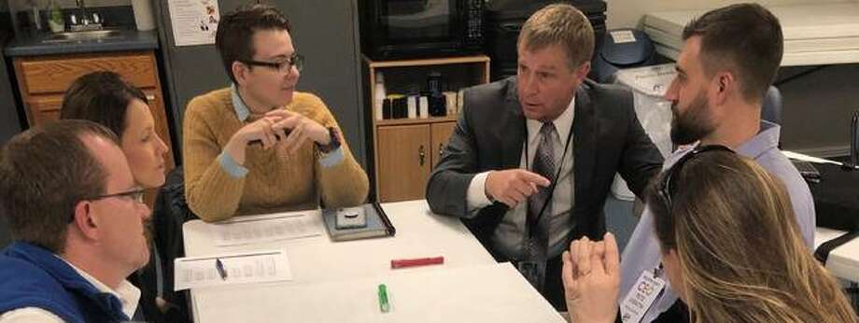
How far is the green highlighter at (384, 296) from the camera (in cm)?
143.8
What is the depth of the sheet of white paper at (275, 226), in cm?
185.9
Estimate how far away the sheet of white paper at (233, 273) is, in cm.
160.2
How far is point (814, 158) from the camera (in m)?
2.34
